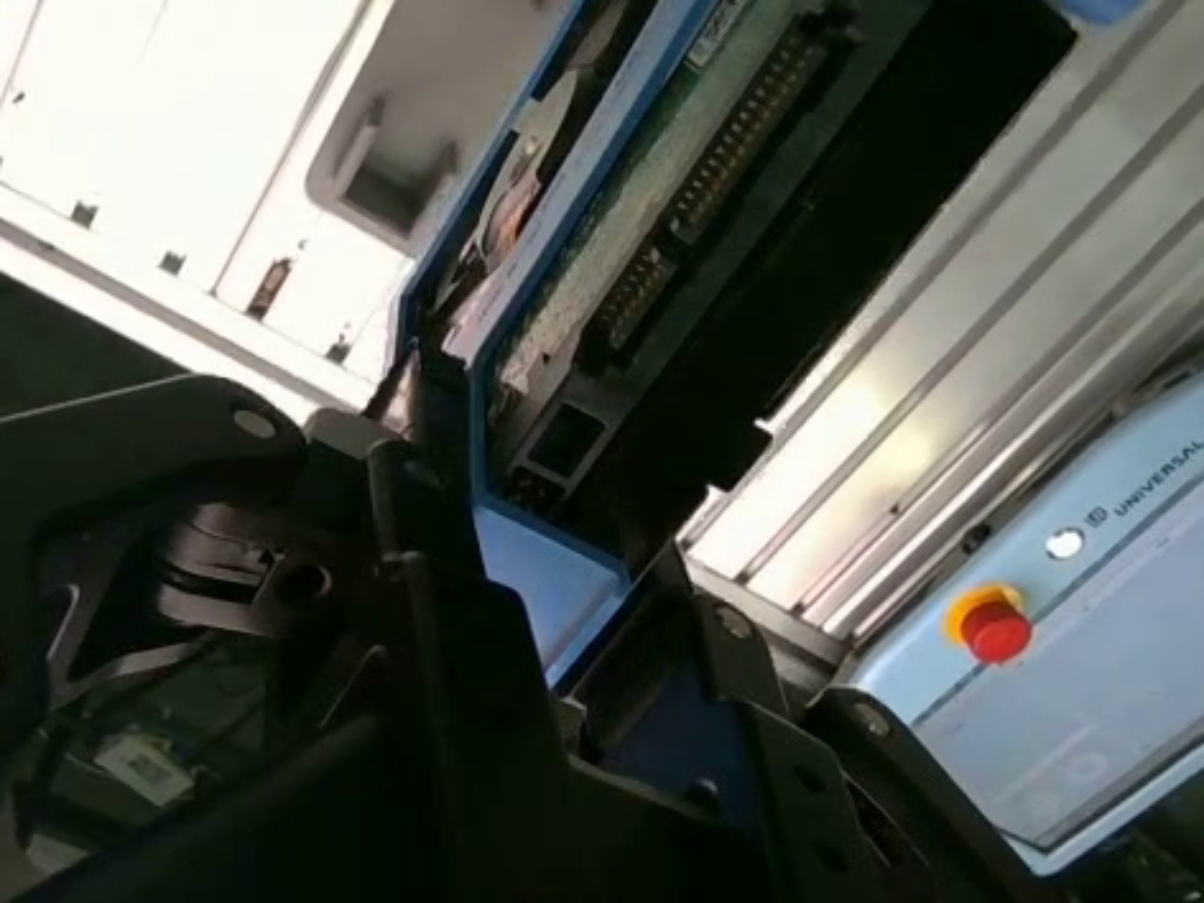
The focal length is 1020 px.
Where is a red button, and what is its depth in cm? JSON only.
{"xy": [996, 628], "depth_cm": 47.0}
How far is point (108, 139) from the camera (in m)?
0.401
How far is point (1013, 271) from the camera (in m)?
0.439
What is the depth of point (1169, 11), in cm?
38.4
